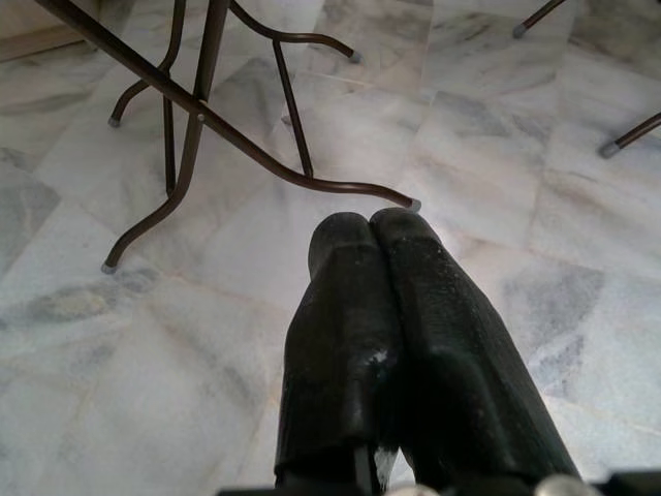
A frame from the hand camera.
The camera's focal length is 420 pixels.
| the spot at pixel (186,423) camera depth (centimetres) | 68 |
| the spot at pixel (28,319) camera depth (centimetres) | 80 |
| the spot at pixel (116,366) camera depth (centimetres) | 74 |
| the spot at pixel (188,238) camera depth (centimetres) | 85 |
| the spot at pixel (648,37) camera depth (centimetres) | 97 |
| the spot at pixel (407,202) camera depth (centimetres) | 79 |
